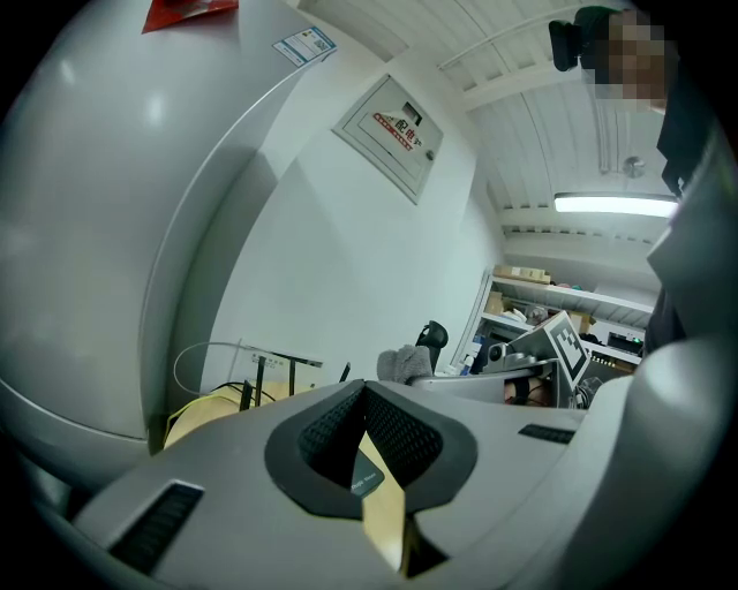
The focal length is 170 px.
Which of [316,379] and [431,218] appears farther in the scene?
[431,218]

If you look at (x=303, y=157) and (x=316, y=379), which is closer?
(x=303, y=157)

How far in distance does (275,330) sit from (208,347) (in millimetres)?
227

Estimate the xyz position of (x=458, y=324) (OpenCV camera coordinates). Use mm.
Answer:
(951, 332, 1663)

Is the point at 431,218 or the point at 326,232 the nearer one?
the point at 326,232

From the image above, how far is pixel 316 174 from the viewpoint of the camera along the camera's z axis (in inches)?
20.05

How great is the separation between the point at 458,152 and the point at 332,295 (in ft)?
4.085

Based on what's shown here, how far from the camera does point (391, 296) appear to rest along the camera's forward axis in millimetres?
776

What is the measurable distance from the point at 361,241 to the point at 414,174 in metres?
0.452

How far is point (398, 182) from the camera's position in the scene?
68.4 cm

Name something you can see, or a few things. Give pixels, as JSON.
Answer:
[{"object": "cloth", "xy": [403, 364]}]

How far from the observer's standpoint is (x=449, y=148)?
2.779 ft

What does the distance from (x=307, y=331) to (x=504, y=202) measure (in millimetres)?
2940

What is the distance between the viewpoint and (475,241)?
1.654 meters

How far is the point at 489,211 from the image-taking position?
1.828 meters

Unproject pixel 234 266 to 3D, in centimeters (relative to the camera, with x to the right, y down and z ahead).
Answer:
(-38.5, -7.5, 43.4)

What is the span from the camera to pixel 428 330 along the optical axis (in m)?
1.124

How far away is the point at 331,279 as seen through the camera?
611 mm
